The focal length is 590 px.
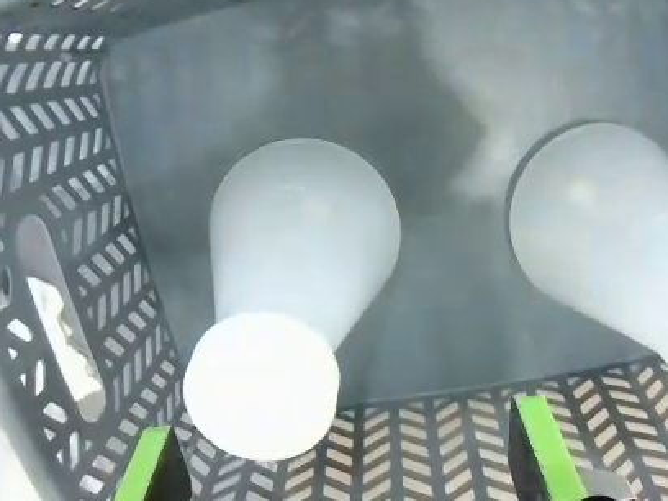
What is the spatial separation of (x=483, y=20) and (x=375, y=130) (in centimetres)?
6.7

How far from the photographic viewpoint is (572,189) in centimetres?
21.4

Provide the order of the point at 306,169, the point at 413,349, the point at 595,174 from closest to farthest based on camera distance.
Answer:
the point at 595,174 < the point at 306,169 < the point at 413,349

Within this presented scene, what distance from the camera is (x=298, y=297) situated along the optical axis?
161 millimetres

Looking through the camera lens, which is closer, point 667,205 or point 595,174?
point 667,205

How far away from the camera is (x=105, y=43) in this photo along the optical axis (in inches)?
9.45

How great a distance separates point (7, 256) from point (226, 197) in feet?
0.31

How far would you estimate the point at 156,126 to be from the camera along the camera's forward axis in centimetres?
25.9

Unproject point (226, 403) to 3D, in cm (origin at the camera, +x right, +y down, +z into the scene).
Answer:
(-2.6, 3.7, 14.0)

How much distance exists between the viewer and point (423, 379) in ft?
0.96

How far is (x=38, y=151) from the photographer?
201 mm

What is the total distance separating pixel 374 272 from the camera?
0.23 metres

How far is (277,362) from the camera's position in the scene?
14.0cm

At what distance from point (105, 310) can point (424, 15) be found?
18.3 cm

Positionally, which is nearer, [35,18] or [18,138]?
[35,18]

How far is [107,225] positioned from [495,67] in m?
0.18

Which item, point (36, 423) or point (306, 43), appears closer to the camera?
point (36, 423)

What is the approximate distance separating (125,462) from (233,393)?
12.2cm

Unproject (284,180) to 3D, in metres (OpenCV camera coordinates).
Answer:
(-0.019, -0.027, 0.232)

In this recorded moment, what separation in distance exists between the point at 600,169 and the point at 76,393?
223 millimetres

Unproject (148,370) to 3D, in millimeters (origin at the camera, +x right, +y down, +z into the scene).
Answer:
(-86, 56, 264)

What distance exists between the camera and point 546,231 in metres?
0.23

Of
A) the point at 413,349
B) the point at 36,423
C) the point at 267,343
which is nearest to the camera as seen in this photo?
the point at 267,343
